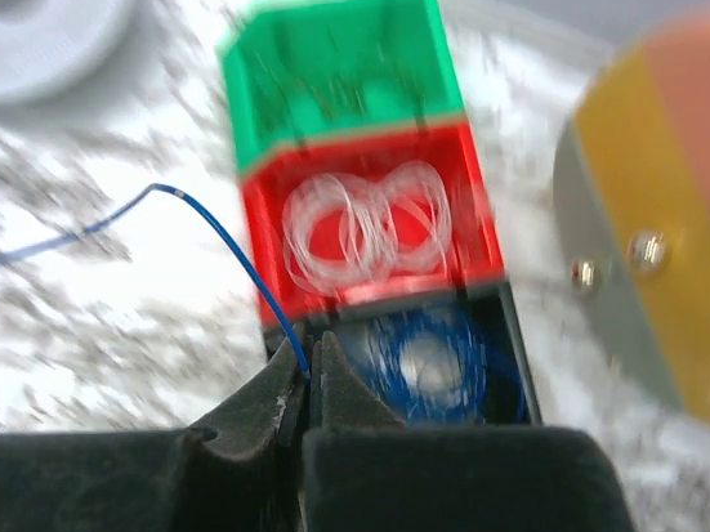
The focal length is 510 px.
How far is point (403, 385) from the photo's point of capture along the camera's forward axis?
41.0cm

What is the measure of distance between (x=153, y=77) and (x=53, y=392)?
29.2 centimetres

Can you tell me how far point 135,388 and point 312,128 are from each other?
0.269 m

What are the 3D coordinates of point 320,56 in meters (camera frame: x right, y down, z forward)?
(-0.031, -0.183, 0.442)

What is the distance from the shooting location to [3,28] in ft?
1.297

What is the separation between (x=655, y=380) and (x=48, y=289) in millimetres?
474

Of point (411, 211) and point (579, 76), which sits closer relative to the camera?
point (411, 211)

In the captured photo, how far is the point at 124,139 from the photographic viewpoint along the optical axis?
17.68 inches

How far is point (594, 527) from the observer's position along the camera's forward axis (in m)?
0.030

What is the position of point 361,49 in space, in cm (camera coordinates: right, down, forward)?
(0.5, -18.9, 44.4)

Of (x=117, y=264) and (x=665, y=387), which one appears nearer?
(x=665, y=387)

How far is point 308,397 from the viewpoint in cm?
9.5

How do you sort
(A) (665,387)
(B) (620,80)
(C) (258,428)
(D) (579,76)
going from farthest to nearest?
(D) (579,76), (A) (665,387), (B) (620,80), (C) (258,428)

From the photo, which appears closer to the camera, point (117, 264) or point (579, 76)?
point (117, 264)

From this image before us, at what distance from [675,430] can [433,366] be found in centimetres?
20.2

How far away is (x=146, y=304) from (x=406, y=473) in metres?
0.428

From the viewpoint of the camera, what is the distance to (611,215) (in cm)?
33.5

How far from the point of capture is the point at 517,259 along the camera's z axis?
17.20 inches

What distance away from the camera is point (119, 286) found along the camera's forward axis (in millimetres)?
422

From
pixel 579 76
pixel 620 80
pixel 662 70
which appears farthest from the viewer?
pixel 579 76

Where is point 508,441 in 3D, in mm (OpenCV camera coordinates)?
(10, 12, 33)

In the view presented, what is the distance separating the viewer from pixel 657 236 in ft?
0.970

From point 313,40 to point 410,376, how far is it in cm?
29.2
